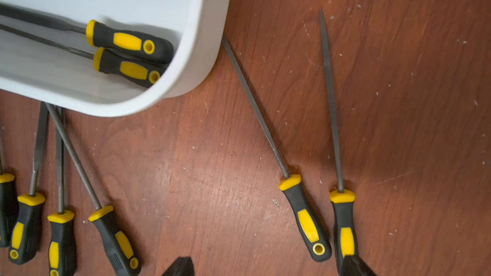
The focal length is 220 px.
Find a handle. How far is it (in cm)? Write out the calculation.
Position in the image: (26, 232)
Edge pixels: (21, 264), (32, 196)
Size in pixels = sqrt((32 - 21)^2 + (264 - 196)^2) = 69 px
True size ≈ 5.9 cm
Depth = focal length * true size / size in pixels = 220 * 5.9 / 69 = 18.8 cm
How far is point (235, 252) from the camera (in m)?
0.184
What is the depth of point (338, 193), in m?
0.157
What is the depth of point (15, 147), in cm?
19.2
